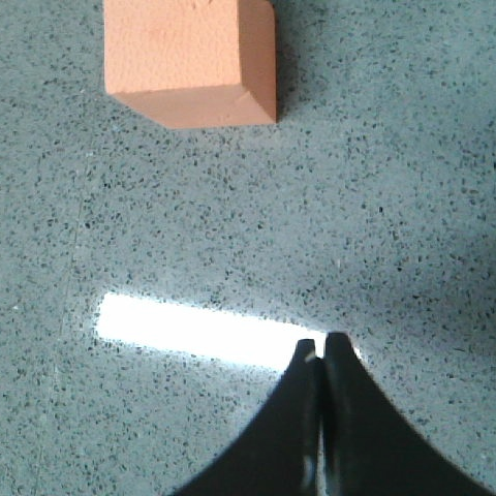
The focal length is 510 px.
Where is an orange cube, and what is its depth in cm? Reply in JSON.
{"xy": [191, 62], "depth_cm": 21.3}
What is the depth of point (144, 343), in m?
0.27
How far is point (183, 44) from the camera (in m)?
0.21
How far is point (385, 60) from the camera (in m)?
0.26
